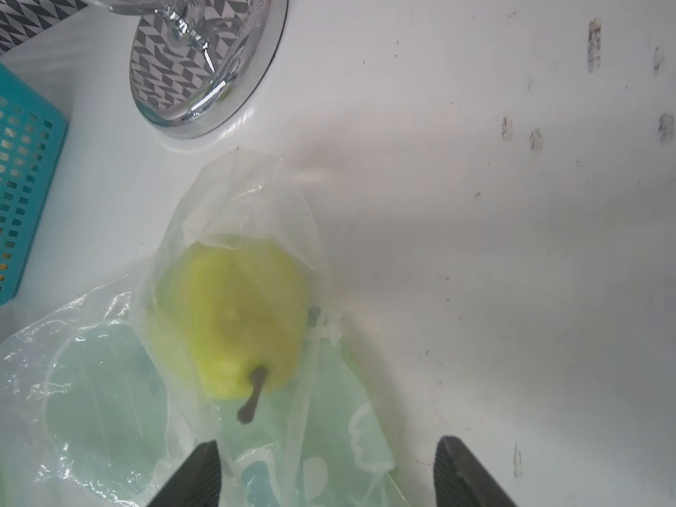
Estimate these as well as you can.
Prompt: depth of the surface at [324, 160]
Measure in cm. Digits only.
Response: 20.4

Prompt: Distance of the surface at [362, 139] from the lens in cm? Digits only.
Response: 19.7

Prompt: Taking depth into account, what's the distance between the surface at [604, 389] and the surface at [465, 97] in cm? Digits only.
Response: 12.8

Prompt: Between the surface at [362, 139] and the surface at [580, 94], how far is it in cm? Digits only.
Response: 9.5

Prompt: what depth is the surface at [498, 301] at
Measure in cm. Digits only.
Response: 15.7

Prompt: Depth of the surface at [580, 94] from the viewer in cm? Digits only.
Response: 16.1

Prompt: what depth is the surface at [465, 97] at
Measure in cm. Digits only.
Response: 18.0

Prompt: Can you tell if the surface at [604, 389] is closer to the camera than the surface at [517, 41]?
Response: yes

